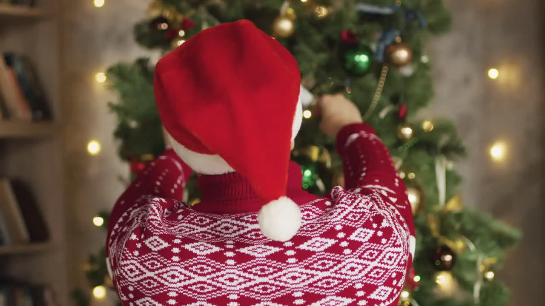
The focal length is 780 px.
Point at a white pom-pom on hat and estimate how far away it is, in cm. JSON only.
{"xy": [279, 219], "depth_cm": 108.6}
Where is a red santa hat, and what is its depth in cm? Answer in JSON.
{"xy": [235, 113], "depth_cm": 109.1}
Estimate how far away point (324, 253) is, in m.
1.19
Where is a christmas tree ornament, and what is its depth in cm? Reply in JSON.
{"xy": [357, 60], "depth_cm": 160.2}
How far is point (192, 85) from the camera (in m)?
1.14
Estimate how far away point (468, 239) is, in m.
1.78
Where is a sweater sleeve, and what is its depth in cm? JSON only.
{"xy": [373, 172], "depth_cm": 138.5}
